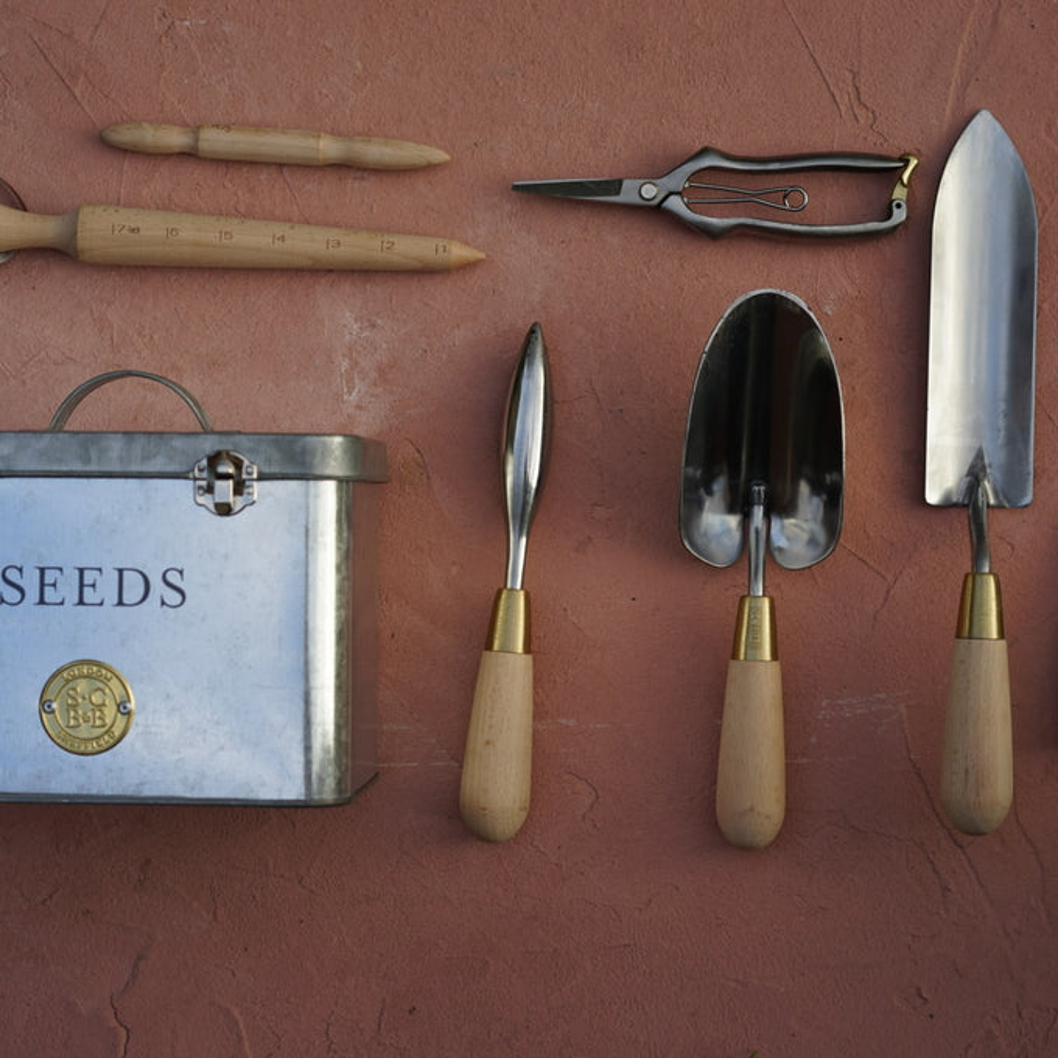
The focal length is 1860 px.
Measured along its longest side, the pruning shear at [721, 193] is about 18.6 centimetres.
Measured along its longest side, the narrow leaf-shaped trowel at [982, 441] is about 34.0 centimetres.
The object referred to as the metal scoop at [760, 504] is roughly 25.9 centimetres long.
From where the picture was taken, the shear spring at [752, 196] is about 89.1 centimetres away.
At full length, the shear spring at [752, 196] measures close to 5.8 centimetres.
